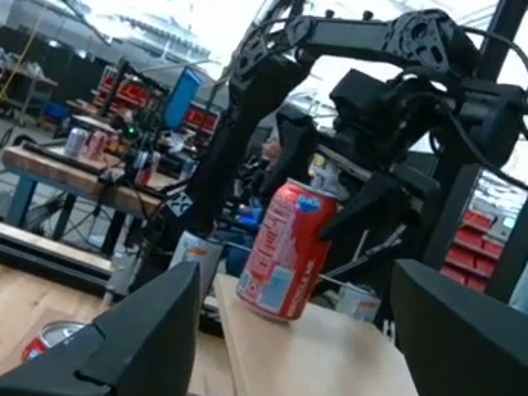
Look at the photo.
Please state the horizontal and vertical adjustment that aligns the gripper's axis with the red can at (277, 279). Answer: right: 0.8 cm, then down: 16.7 cm
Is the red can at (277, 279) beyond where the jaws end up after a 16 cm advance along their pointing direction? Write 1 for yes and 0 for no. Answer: 1
